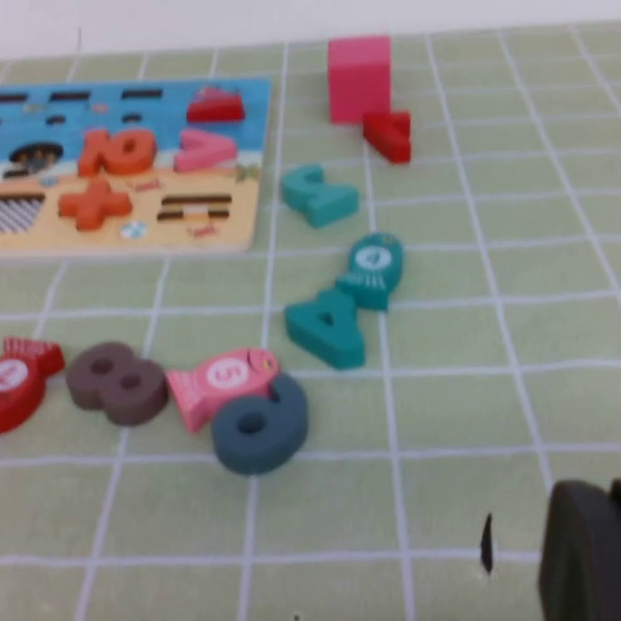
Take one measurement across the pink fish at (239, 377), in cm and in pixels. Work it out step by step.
Physical size ≈ 4.1 cm
Endpoints: (177, 404), (277, 362)
Apparent size = √((277 - 177)² + (404 - 362)²) = 108 px
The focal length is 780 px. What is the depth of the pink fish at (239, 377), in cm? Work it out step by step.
Distance = focal length × physical size / apparent size = 780 × 4.1 / 108 = 29.6 cm
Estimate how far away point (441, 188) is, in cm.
39.9
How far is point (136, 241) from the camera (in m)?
0.373
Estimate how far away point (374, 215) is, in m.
0.385
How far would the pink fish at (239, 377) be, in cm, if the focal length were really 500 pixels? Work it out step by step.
Distance = focal length × physical size / apparent size = 500 × 4.1 / 108 = 19.0 cm
